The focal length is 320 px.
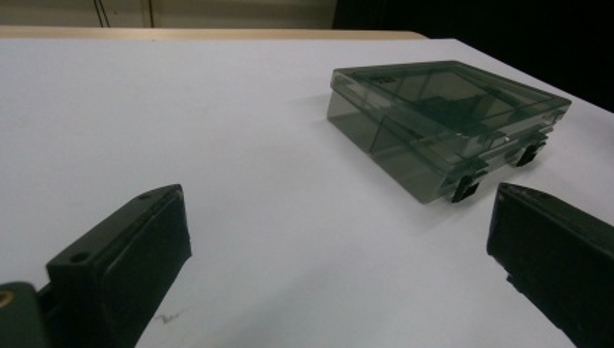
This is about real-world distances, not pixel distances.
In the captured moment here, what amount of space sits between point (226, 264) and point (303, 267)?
4.2 centimetres

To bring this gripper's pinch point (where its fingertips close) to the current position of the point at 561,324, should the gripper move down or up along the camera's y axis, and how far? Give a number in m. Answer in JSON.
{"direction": "down", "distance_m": 0.026}

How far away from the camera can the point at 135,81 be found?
0.28 metres

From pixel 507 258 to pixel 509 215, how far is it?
0.01m

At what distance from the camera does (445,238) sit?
216 millimetres

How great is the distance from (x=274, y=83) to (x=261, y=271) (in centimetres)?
22.5

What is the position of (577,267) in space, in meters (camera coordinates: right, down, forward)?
(0.057, 0.020, 0.065)

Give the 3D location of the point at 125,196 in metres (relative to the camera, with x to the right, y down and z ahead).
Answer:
(-0.109, 0.013, 0.187)

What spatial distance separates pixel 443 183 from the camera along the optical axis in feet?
0.74

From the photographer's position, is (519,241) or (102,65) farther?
(102,65)

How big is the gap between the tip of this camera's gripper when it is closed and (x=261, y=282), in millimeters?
79

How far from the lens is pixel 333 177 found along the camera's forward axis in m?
0.24

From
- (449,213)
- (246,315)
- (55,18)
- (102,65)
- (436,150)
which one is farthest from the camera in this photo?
(55,18)

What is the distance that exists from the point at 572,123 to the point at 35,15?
4.982ft

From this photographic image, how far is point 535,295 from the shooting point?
0.250ft

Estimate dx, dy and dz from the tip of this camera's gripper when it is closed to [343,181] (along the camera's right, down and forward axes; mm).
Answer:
(18, -2, 126)

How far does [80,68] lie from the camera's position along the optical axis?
10.97 inches

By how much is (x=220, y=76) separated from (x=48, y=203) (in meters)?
0.20

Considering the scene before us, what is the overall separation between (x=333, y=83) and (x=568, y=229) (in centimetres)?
23.1

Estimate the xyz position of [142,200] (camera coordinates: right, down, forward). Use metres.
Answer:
(-0.041, 0.007, 0.078)

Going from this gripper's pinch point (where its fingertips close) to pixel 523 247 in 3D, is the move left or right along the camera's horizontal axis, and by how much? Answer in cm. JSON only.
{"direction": "right", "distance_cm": 4.6}

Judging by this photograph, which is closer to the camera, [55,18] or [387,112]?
[387,112]

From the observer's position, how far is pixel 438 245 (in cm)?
20.9

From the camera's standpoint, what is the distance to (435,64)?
0.36 meters

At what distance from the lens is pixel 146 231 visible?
7.0 centimetres

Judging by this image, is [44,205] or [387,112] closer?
[44,205]

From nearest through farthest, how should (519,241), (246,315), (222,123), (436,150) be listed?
(519,241) < (246,315) < (436,150) < (222,123)
